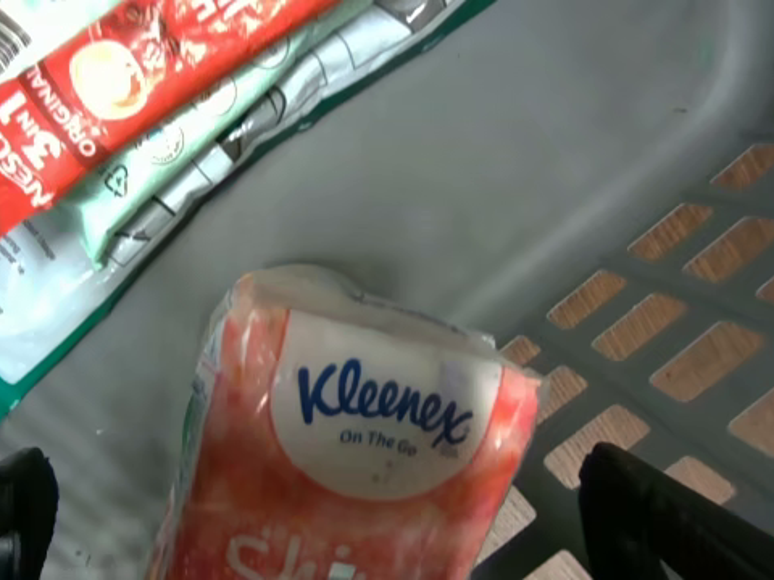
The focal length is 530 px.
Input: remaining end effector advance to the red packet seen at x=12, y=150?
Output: 5.7 centimeters
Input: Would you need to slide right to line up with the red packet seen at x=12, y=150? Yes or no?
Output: no
